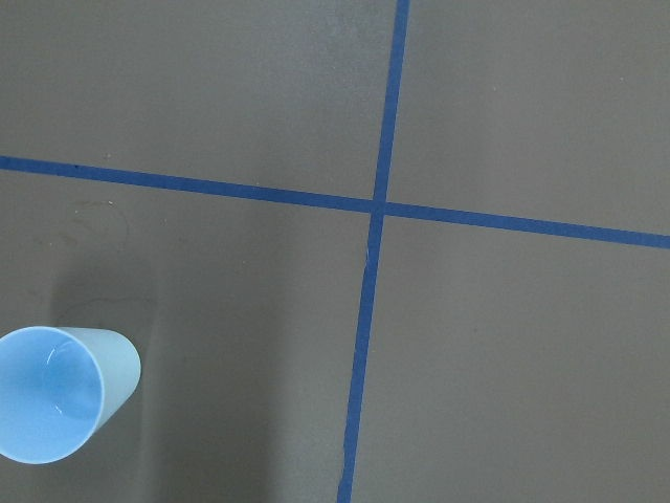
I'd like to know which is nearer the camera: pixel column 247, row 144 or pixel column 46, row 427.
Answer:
Pixel column 46, row 427.
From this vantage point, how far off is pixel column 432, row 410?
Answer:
14.3 in.
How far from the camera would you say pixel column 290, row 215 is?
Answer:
14.5 in.
